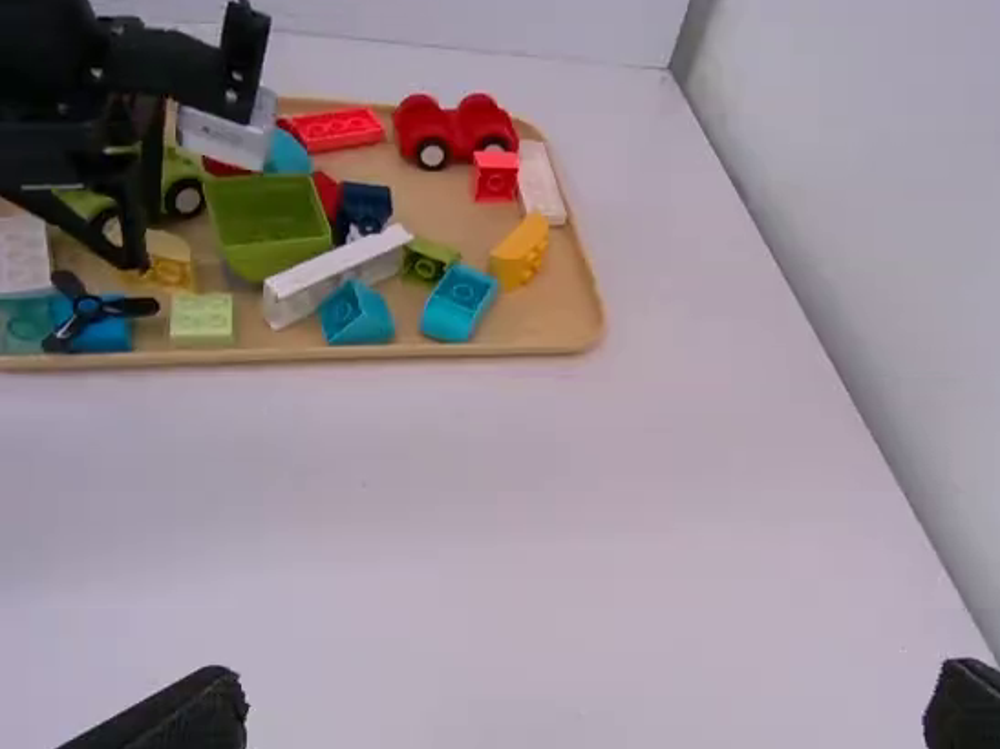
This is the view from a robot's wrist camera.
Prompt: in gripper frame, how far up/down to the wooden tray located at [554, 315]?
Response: down: 6.7 cm

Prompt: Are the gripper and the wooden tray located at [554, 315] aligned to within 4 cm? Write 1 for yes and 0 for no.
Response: 0

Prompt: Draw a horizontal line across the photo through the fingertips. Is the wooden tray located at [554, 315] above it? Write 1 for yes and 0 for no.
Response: 1

